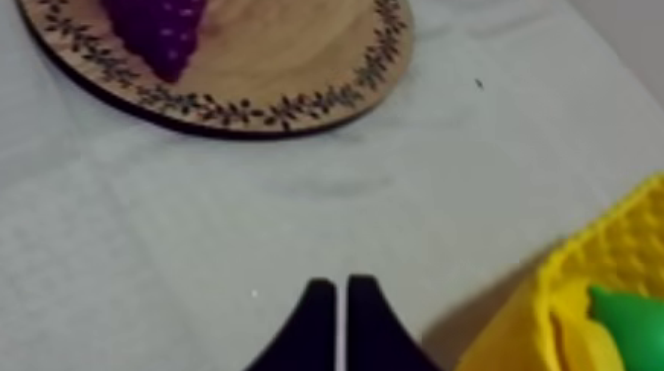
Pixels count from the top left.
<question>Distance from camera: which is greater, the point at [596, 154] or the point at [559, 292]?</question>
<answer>The point at [596, 154] is more distant.</answer>
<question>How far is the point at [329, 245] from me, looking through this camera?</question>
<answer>Approximately 12.7 inches.</answer>
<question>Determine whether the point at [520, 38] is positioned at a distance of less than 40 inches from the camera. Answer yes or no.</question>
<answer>Yes.</answer>
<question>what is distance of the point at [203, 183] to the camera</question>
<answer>About 12.3 inches.</answer>
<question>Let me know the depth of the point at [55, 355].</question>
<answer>Approximately 9.2 inches.</answer>
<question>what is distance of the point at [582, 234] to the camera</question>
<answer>It's roughly 9.9 inches from the lens.</answer>
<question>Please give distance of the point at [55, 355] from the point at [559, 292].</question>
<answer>My estimate is 11.8 inches.</answer>
